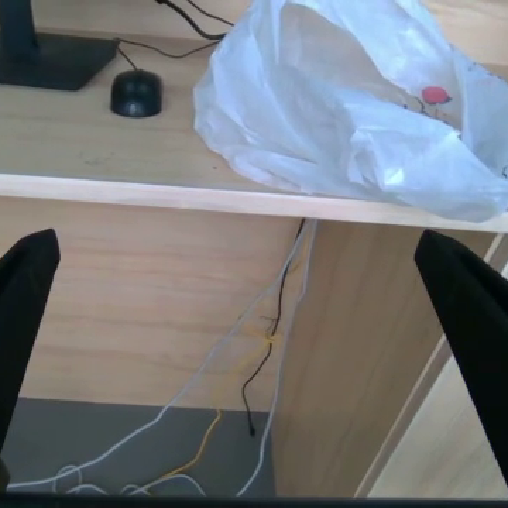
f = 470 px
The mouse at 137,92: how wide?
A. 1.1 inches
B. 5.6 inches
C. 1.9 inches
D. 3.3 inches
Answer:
C.
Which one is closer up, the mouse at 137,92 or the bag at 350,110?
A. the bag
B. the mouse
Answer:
A.
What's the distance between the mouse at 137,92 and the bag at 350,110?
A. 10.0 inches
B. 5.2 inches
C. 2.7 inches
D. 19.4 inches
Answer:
A.
